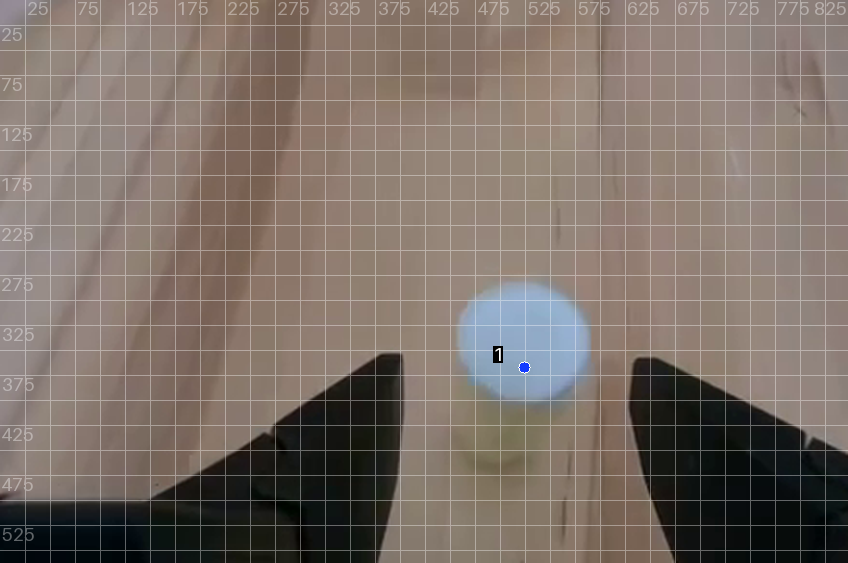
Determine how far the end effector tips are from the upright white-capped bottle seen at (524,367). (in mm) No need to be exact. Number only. 12
